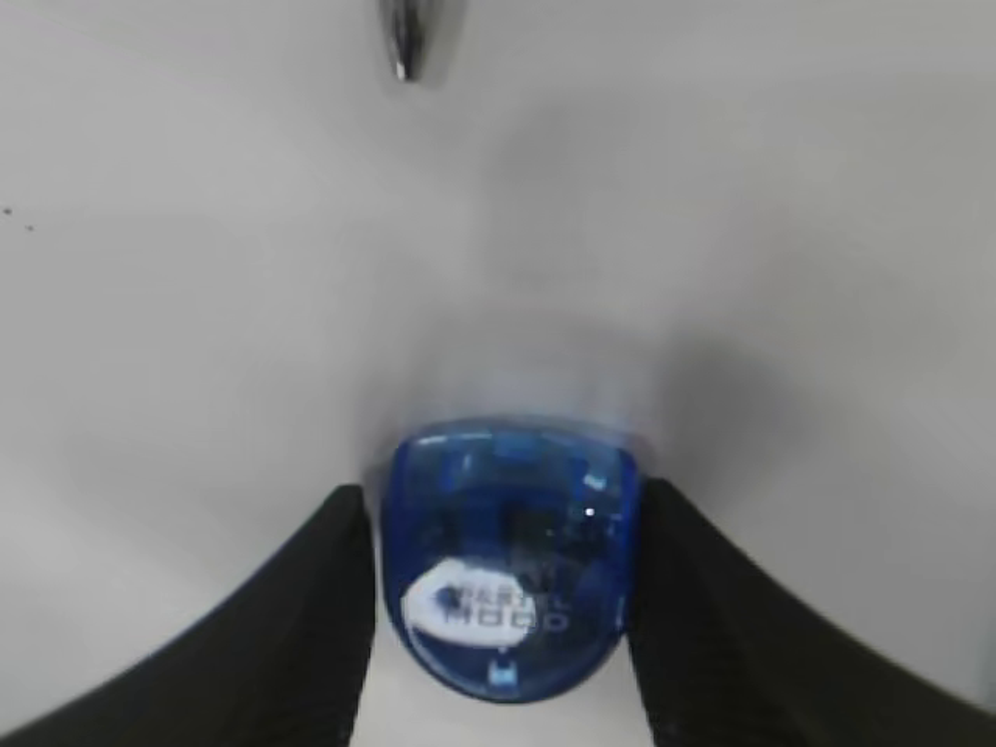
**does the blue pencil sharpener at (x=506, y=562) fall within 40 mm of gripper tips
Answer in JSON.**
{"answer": true}

